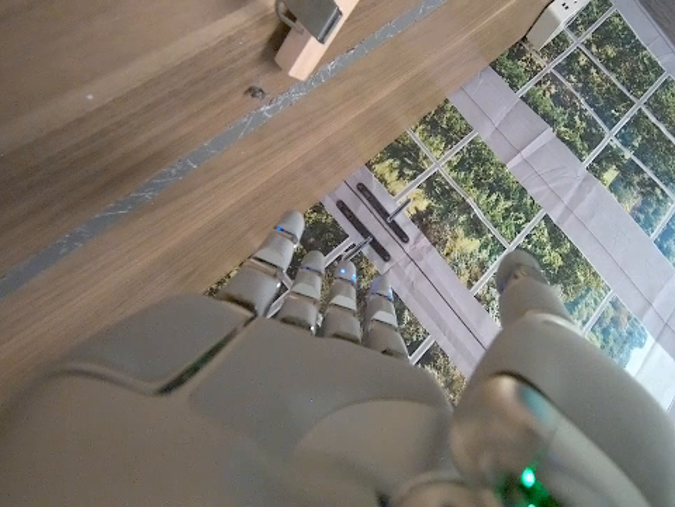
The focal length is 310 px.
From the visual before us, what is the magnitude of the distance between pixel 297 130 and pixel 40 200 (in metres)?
0.185

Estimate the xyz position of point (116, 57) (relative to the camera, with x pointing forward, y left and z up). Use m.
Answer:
(0.161, 0.096, 0.081)

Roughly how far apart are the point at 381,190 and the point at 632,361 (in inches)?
21.43

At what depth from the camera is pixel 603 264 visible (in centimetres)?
53.5

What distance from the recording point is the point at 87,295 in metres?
0.290

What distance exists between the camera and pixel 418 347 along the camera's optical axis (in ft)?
1.561

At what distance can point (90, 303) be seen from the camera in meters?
0.301

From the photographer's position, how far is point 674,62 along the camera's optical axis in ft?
2.184

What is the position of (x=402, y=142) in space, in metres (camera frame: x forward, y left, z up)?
(0.564, -0.122, 0.185)

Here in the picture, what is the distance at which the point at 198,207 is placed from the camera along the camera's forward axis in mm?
298

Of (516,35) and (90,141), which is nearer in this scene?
(90,141)

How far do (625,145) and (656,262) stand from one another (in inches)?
9.72

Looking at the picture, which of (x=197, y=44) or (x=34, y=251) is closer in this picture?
(x=197, y=44)

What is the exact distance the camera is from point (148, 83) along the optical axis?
0.180 m

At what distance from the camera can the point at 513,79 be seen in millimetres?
630

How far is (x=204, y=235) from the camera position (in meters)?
0.348

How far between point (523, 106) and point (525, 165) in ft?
0.429

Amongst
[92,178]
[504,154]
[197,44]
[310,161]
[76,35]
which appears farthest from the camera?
[504,154]

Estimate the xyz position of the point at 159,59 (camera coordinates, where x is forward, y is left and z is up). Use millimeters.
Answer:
(174, 85, 88)

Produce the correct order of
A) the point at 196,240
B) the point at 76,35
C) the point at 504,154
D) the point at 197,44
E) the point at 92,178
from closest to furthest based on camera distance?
1. the point at 76,35
2. the point at 197,44
3. the point at 92,178
4. the point at 196,240
5. the point at 504,154

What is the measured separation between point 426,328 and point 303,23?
421mm

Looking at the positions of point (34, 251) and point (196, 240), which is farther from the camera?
point (196, 240)

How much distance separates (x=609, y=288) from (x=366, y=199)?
492 mm
